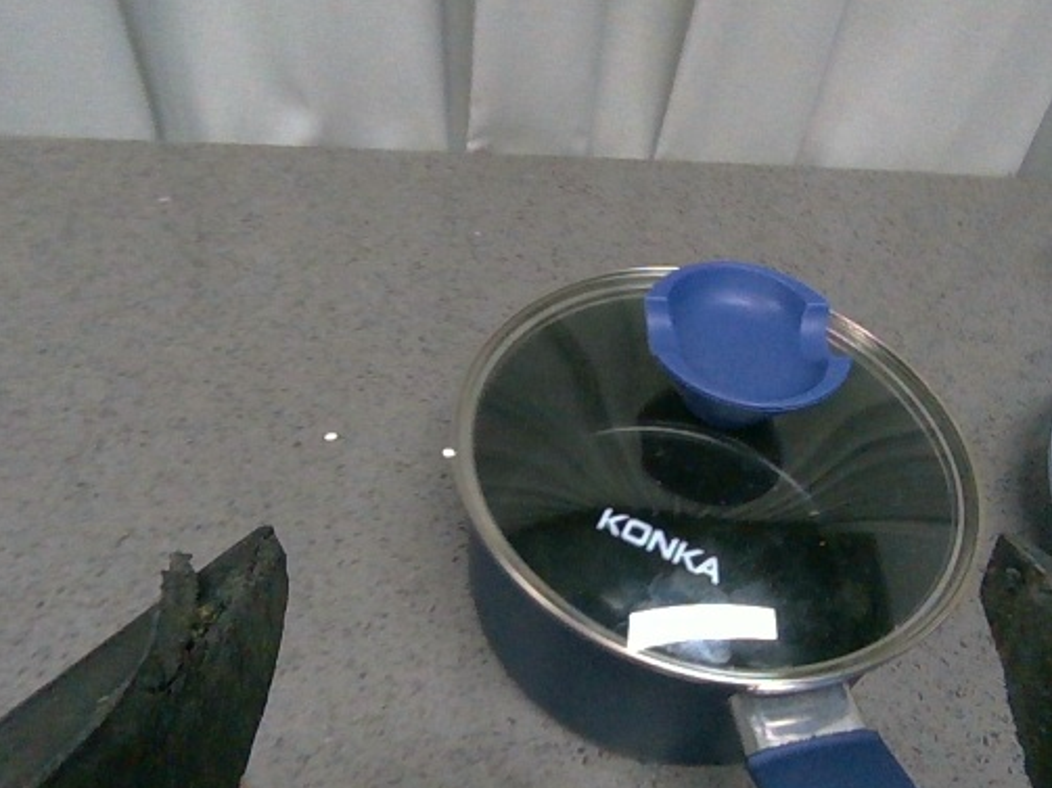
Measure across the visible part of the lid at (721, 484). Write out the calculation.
Physical span ≈ 16.4 cm
Opposite edges: (458, 417), (972, 549)
Span in pixels = sqrt((972 - 458)^2 + (549 - 417)^2) = 531 px
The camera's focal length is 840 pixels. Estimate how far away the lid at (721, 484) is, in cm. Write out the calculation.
Depth = focal length * physical span / span in pixels = 840 * 16.4 / 531 = 25.9 cm
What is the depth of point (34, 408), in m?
0.368
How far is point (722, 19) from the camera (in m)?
0.482
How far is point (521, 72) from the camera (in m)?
0.500
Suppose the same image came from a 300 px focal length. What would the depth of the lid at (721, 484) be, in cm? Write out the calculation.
Depth = focal length * physical span / span in pixels = 300 * 16.4 / 531 = 9.3 cm
